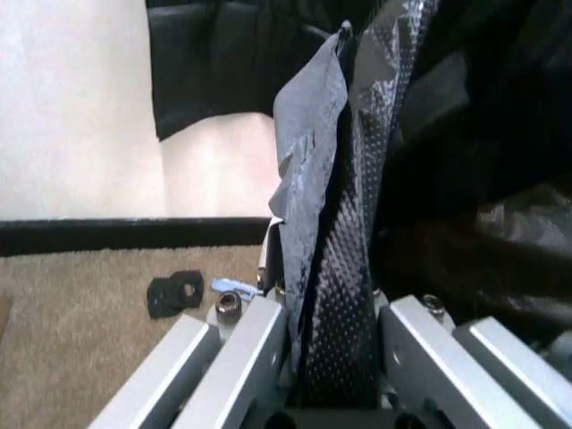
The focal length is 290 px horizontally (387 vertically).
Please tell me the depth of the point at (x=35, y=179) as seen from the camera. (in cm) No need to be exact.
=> 40 cm
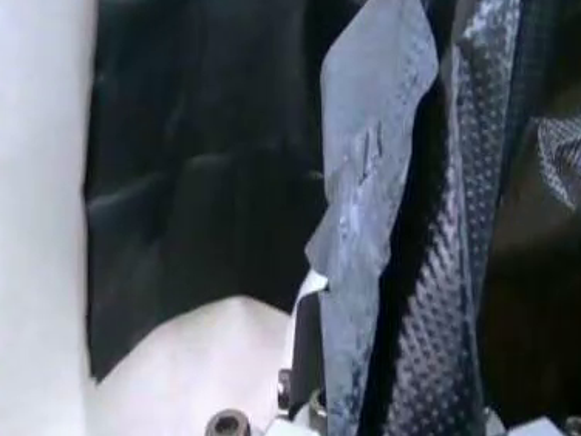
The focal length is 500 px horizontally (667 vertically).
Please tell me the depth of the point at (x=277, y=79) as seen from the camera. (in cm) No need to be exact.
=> 43 cm
